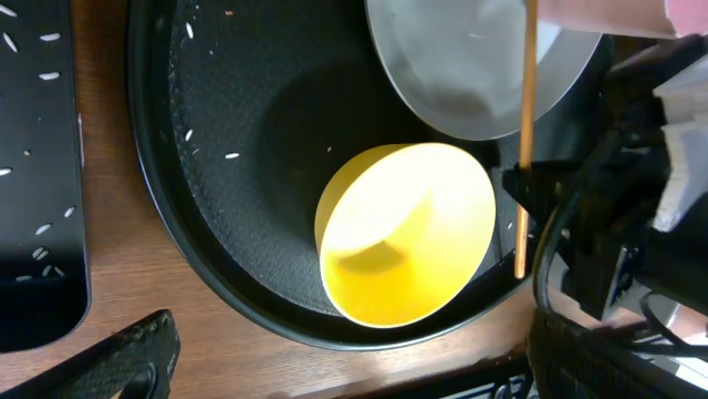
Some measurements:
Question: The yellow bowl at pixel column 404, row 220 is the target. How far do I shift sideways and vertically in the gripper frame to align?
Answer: Right 3.6 centimeters, down 5.4 centimeters

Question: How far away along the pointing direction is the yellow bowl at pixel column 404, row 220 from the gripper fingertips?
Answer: 15.6 centimeters

